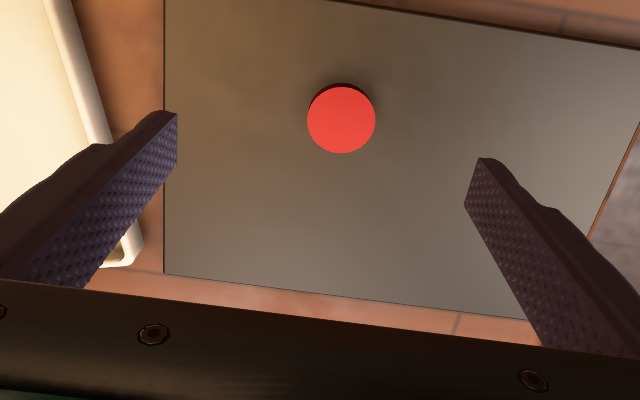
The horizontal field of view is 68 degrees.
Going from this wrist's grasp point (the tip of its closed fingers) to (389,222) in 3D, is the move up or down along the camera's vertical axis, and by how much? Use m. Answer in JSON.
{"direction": "down", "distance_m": 0.031}

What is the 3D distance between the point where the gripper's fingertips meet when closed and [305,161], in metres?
0.065

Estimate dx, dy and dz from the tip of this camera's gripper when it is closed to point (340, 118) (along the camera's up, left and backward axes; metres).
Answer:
(0.026, -0.008, -0.042)

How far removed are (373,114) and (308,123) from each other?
0.113ft

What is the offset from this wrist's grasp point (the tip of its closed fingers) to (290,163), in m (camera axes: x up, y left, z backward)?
(0.004, 0.020, -0.065)

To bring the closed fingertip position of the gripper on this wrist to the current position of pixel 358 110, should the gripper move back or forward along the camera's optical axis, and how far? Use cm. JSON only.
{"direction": "forward", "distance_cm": 4.0}

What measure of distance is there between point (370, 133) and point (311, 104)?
3.5cm

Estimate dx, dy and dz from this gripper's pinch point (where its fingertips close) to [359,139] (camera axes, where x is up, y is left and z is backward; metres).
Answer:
(0.015, -0.018, -0.047)

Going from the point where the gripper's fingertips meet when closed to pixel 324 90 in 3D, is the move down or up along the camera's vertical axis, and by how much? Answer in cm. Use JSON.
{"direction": "up", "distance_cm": 4.0}

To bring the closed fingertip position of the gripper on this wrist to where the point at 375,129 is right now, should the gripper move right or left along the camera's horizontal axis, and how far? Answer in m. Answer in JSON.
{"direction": "right", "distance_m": 0.028}

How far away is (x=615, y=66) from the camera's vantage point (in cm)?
24.6

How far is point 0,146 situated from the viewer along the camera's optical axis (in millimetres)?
279

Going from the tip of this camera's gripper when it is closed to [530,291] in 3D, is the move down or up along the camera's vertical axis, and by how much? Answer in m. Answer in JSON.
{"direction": "down", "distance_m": 0.045}

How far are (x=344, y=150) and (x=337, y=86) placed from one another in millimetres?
35

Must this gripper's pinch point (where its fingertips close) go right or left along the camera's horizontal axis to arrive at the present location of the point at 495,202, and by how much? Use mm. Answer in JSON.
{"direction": "right", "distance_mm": 64}

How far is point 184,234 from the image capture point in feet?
0.966

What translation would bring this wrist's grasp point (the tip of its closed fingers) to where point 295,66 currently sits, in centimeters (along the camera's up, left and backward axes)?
(5.3, 1.6, -4.1)

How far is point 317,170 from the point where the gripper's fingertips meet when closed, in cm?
6.7

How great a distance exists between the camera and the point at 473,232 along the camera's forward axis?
0.954 feet

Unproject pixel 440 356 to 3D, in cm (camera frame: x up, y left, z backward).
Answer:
(-2.5, -1.9, -7.6)
